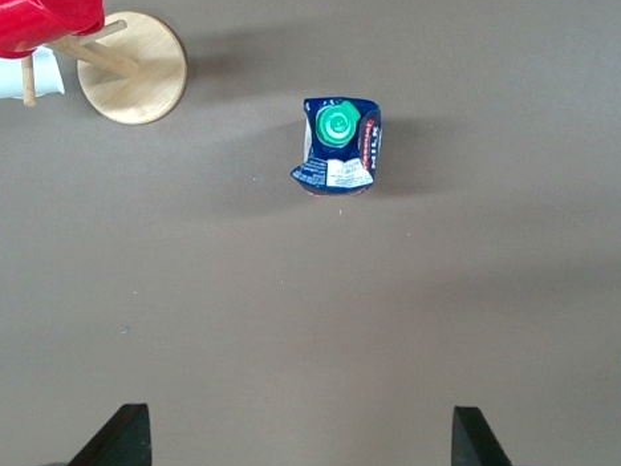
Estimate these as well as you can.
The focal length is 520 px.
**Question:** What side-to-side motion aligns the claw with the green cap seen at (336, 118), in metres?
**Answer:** Best guess: 0.012m right.

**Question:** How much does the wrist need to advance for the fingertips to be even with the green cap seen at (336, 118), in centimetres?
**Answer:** It's 25.6cm.

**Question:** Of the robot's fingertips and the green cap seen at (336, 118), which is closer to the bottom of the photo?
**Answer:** The robot's fingertips are nearer the bottom of the photo than the green cap seen at (336, 118).

